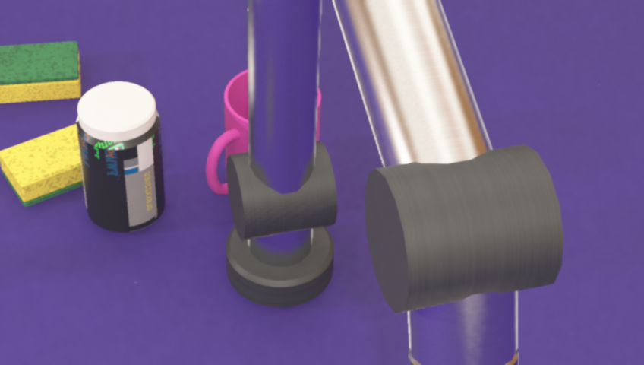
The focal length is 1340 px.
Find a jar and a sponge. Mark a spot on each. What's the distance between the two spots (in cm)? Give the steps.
Jar: at (121, 157), depth ~ 118.3 cm
Sponge: at (43, 166), depth ~ 127.5 cm
Offset in the image plane ~ 8.8 cm
Depth offset = 127.5 - 118.3 = 9.2 cm
Distance = sqrt(offset in the image plane**2 + depth offset**2) = sqrt(8.8**2 + 9.2**2) = 12.7 cm
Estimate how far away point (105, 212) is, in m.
1.233
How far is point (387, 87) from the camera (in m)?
0.702
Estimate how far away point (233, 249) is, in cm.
119.6
